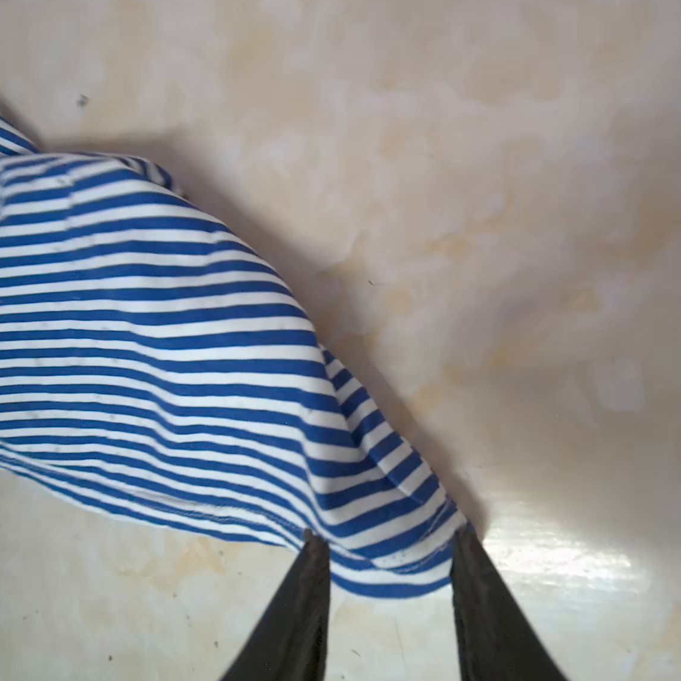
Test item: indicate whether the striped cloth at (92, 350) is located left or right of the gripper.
Left, judging by the image.

